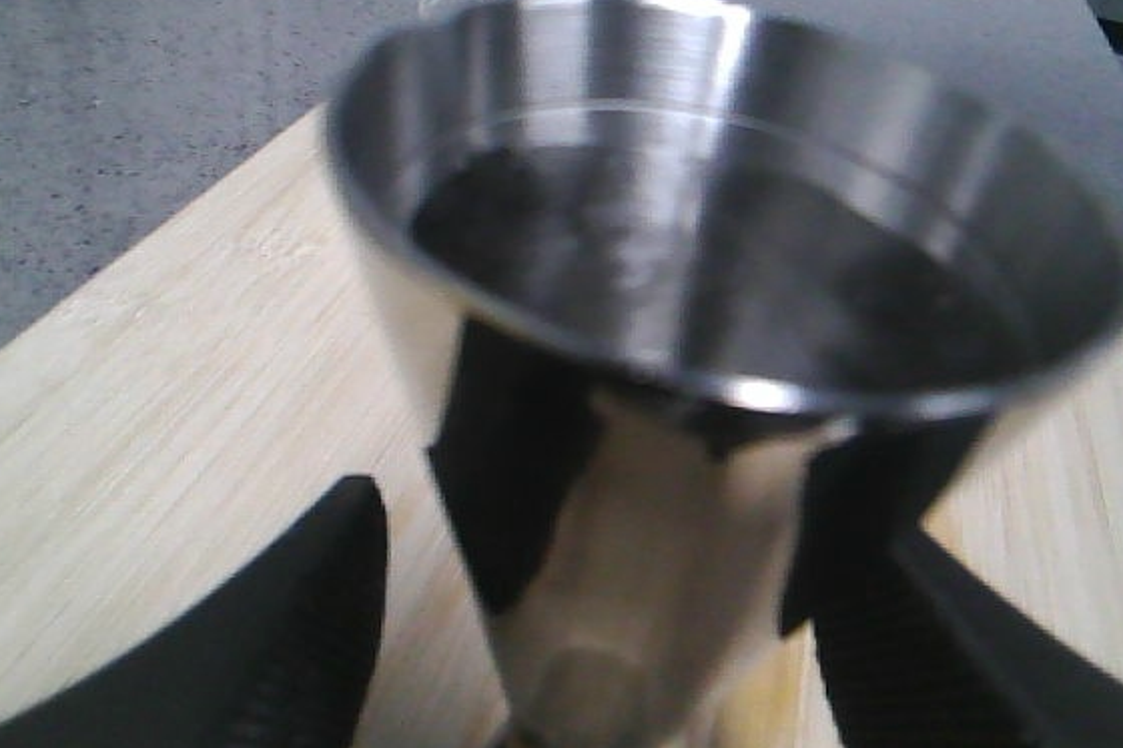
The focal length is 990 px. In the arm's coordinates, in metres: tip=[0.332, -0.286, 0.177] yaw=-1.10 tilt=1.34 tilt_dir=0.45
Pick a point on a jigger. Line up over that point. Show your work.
Jigger: at (740, 271)
Spot straight below the gripper: (607, 547)
Offset right in the image ≈ 0.008 m
Offset up in the image ≈ 0.003 m
Image right, in the arm's axes = (cos(yaw), sin(yaw)) = (cos(-1.10), sin(-1.10)) = (0.454, -0.891)
Image up, in the arm's axes = (-sin(yaw), cos(yaw)) = (0.891, 0.454)
Move = offset right · image right + offset up · image up = 0.008 · (0.454, -0.891) + 0.003 · (0.891, 0.454) = (0.006, -0.006) m
Goal = tip + move = (0.332, -0.286) + (0.006, -0.006) = (0.338, -0.292) m
Distance to move = √(0.006² + (-0.006)²) = 0.008 m
Lined up already (within 0.02 m)? 0.008 < 0.02, so yes
